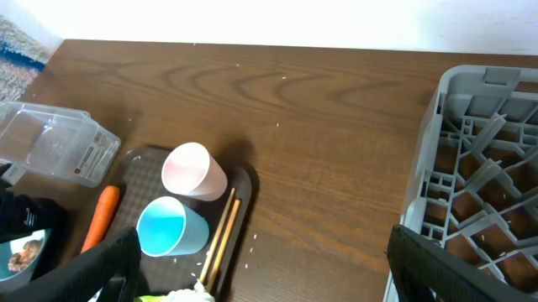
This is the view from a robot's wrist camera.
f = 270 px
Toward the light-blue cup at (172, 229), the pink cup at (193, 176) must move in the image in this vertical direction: down.
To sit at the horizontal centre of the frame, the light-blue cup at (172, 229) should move right.
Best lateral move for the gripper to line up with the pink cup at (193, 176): left.
